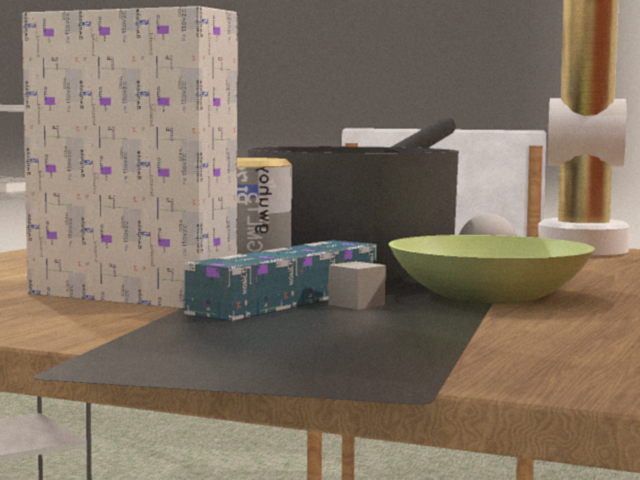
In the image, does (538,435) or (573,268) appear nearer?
(538,435)

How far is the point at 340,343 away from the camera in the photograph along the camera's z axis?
78.9 centimetres

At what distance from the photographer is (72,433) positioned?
260.1 centimetres

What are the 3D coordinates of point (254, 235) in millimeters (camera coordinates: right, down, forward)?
(-54, -4, 985)

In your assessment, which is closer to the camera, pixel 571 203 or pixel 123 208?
pixel 123 208

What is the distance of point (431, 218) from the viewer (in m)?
1.080

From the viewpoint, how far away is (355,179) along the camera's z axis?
1047 mm

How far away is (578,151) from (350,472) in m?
1.459

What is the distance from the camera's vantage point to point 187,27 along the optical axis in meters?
0.895

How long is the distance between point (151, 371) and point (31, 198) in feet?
1.066

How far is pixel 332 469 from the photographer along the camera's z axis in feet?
9.820

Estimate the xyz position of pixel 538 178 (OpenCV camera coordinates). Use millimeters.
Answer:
(444, -125, 2445)

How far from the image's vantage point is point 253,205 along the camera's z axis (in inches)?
38.67

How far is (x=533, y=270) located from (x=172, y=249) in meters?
0.276

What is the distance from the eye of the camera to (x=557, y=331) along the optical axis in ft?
2.760

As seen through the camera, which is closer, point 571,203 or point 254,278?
point 254,278

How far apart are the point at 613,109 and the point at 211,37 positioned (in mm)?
525
